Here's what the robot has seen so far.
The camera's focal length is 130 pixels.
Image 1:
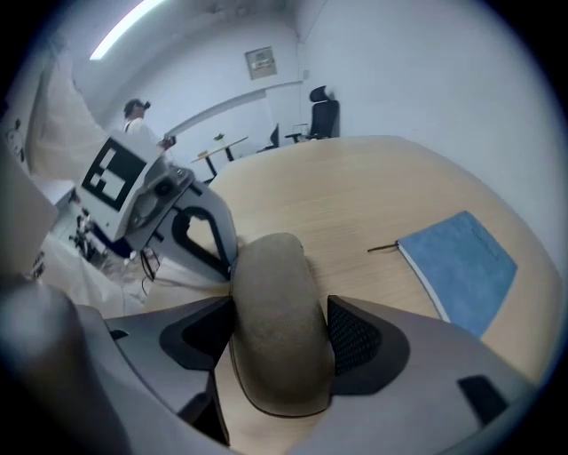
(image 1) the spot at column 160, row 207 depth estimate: 106 millimeters
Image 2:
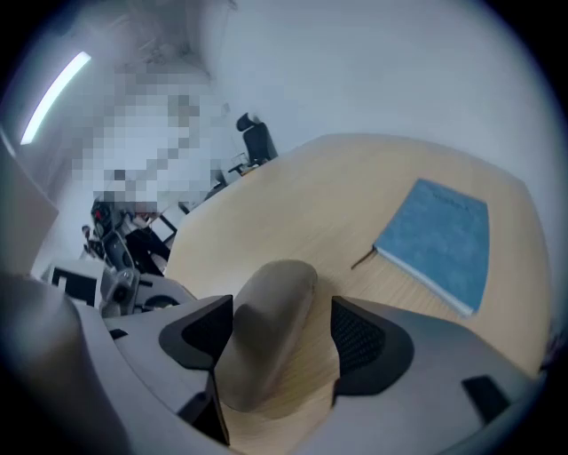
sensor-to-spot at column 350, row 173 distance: 313 millimeters
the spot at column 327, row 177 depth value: 334 millimeters
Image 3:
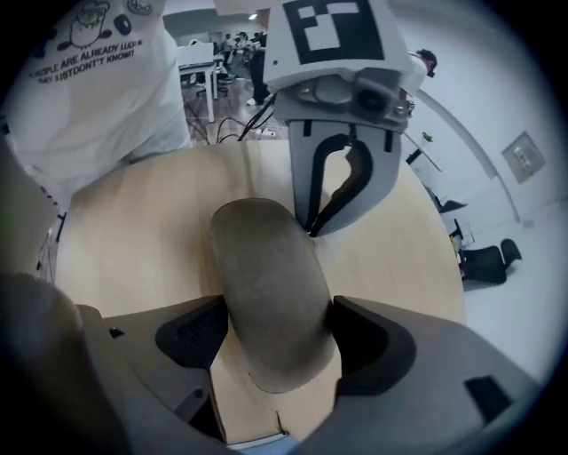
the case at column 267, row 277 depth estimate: 79 millimeters
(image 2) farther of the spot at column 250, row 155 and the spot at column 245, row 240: the spot at column 250, row 155
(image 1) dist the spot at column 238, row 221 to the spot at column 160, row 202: 165 millimeters
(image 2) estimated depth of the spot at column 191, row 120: 1429 millimeters
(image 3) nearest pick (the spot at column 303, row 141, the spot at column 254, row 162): the spot at column 303, row 141
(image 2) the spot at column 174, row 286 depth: 121 millimeters
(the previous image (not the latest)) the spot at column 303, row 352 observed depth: 114 millimeters
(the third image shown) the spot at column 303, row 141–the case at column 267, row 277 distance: 107 millimeters
